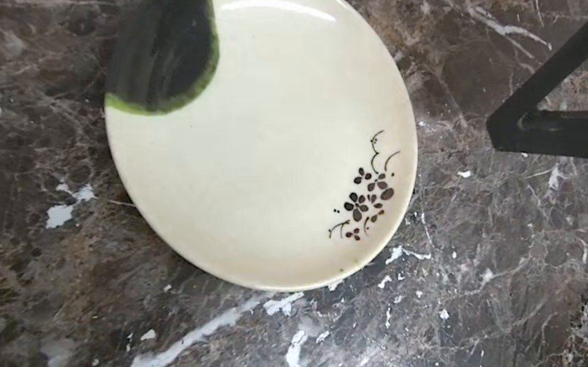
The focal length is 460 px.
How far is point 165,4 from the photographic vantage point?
22.0 cm

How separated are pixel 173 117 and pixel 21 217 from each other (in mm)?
70

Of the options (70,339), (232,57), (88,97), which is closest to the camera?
(70,339)

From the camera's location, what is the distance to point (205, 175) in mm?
218

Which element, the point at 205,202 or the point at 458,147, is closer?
the point at 205,202

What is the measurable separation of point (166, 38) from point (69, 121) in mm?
54

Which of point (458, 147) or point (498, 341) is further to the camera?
point (458, 147)

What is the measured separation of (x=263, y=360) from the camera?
21.1cm

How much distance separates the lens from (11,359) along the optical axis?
0.180 metres

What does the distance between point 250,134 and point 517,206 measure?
181 millimetres

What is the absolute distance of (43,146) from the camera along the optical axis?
20.1 cm

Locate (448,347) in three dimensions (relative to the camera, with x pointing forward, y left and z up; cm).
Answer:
(24.8, -8.7, -8.5)

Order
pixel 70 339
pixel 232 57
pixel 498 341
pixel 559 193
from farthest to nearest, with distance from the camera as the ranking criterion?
pixel 559 193
pixel 498 341
pixel 232 57
pixel 70 339

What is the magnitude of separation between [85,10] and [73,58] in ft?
0.073

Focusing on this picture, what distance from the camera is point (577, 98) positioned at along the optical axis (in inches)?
13.31

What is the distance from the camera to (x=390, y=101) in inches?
10.04

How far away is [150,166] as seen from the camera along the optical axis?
0.673 ft

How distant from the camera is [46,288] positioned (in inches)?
7.43

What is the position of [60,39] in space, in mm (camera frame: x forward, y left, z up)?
(213, 98, 57)

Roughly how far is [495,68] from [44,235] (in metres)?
0.280

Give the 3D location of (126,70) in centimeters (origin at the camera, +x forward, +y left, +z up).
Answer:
(20.8, 7.0, 4.4)

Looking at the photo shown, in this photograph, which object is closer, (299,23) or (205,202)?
(205,202)

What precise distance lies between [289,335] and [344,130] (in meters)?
0.104
